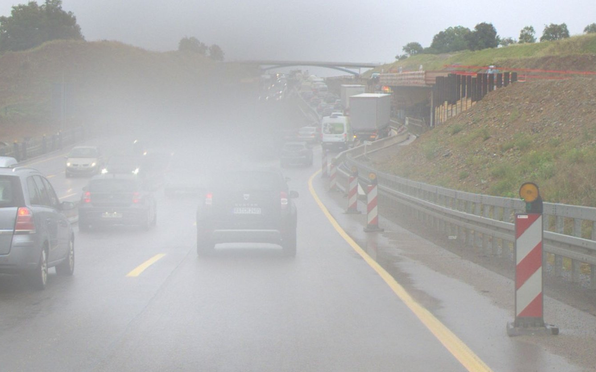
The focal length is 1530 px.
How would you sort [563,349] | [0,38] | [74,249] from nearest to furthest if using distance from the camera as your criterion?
[563,349] → [0,38] → [74,249]

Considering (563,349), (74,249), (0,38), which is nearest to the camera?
(563,349)

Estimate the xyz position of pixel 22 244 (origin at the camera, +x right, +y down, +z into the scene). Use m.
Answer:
(-3.38, 0.72, 18.77)

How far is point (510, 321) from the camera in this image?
1498cm

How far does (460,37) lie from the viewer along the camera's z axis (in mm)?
15149

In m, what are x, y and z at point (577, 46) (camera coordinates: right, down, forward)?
(2.72, -1.35, 14.88)

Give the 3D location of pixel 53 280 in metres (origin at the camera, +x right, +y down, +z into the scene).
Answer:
(-3.13, 1.20, 19.59)

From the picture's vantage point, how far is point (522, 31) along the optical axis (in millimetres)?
14919

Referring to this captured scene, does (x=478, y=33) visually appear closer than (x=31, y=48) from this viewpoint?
Yes

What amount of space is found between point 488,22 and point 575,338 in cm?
318

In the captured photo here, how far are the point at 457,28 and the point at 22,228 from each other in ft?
21.4

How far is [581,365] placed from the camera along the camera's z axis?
12.6 m

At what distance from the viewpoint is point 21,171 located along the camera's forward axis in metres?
18.9

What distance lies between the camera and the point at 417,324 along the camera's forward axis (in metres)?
15.1

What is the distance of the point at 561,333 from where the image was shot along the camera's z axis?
1489cm

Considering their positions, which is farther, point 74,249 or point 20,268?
point 74,249

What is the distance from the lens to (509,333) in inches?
590

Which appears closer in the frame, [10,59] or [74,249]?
[10,59]

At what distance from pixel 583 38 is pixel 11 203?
7583 millimetres

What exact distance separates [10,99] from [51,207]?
1.41 m

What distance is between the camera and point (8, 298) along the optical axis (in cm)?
1882

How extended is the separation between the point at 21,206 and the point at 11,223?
26 cm

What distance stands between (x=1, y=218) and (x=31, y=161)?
2.60 ft
